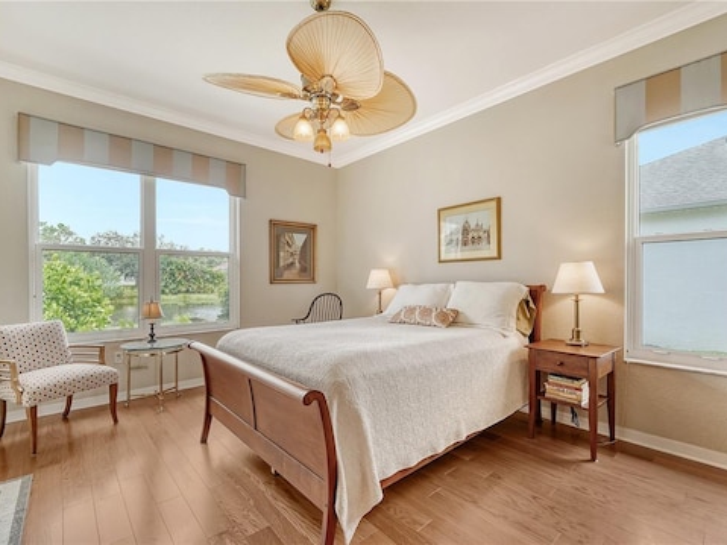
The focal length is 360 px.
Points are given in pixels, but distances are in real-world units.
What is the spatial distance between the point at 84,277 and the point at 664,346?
15.7 ft

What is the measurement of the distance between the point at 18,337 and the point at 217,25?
9.02 feet

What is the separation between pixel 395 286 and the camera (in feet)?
14.4

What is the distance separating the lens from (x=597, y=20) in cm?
238

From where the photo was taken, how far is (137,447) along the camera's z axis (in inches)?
101

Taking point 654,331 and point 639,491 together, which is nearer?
point 639,491

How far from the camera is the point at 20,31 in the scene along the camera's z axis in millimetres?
2601

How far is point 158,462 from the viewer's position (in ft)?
7.73

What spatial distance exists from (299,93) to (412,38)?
107cm

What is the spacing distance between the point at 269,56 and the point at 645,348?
352 cm

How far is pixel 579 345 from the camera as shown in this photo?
2598mm

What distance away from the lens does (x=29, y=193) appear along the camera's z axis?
316cm

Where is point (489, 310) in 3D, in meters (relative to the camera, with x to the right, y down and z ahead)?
(1.02, 0.30, 2.91)

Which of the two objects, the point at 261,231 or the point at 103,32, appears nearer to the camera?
the point at 103,32

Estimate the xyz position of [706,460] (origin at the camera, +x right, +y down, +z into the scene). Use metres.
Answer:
(2.15, 1.18, 2.23)

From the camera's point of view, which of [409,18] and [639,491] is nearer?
[639,491]

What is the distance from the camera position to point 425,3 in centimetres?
225

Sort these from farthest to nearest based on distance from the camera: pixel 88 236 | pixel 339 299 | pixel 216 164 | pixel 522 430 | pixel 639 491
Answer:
1. pixel 339 299
2. pixel 216 164
3. pixel 88 236
4. pixel 522 430
5. pixel 639 491

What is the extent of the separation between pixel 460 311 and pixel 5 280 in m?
3.77

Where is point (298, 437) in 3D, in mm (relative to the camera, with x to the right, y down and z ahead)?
(-305, 778, 1718)

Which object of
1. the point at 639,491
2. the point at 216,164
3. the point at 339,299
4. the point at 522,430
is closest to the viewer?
the point at 639,491

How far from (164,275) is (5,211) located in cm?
129

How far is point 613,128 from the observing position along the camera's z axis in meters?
2.64
